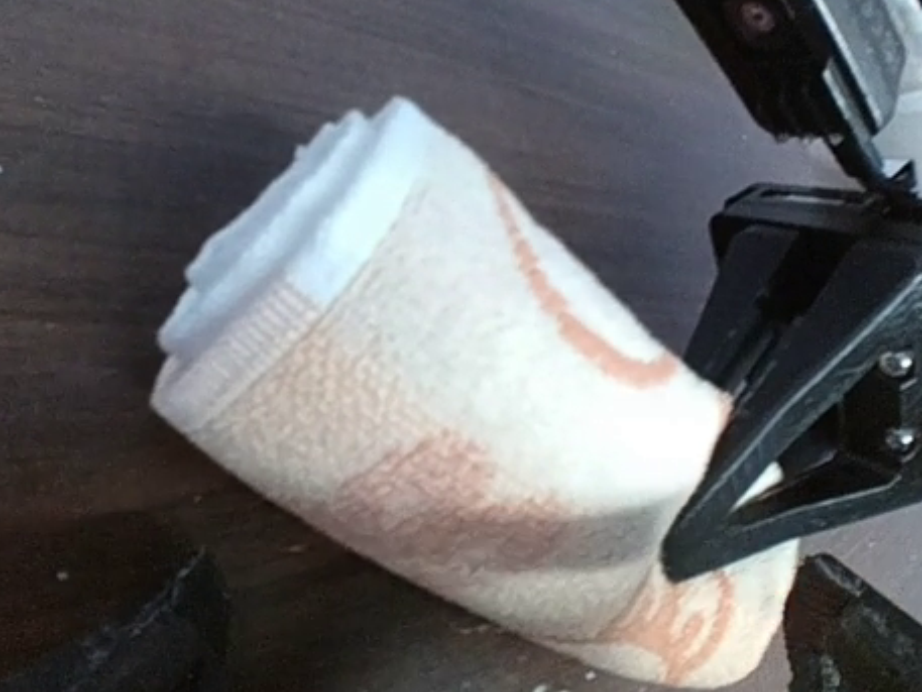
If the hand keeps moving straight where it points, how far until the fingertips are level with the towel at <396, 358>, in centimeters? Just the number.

1.0

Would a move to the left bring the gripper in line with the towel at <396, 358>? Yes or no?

Yes.

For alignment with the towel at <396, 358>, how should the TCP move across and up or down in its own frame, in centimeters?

left by 1.5 and up by 3.9

